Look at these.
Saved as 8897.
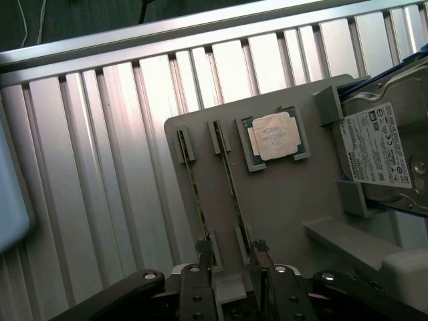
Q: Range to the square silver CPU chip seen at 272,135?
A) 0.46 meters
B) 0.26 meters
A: B
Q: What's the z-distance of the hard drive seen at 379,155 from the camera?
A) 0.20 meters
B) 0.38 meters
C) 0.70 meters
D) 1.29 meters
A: A
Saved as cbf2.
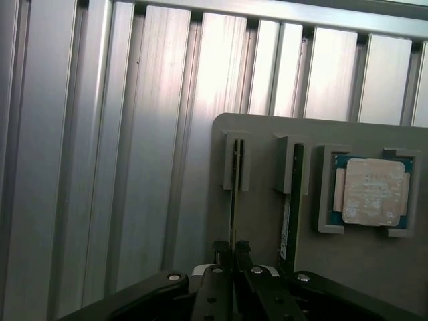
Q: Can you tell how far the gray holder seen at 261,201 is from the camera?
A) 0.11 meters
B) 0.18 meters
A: B
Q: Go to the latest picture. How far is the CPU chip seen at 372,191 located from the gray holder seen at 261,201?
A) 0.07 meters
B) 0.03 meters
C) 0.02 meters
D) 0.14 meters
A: A
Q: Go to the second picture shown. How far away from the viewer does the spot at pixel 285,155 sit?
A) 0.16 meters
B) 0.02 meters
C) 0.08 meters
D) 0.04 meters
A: A
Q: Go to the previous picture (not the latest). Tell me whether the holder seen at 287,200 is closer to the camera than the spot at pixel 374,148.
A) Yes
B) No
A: B
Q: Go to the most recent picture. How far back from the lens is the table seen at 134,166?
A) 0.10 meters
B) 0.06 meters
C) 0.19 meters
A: C
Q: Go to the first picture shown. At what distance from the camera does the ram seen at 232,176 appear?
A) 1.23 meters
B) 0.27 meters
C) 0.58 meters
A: B
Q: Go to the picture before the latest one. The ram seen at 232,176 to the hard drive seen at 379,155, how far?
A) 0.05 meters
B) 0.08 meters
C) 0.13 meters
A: C
